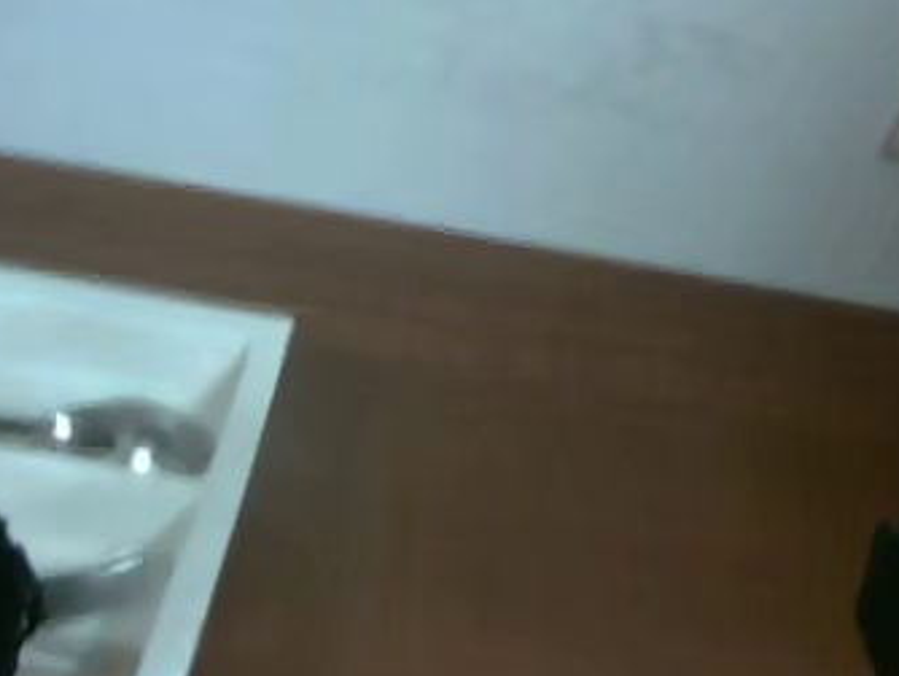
Operator: On which side, left or right, of the fingers is the metal spoon at column 130, row 432?
Robot: Hmm, left.
Operator: Would a 20 centimeters advance of the TCP along its approach vector fall short of the metal spoon at column 130, row 432?
Robot: yes
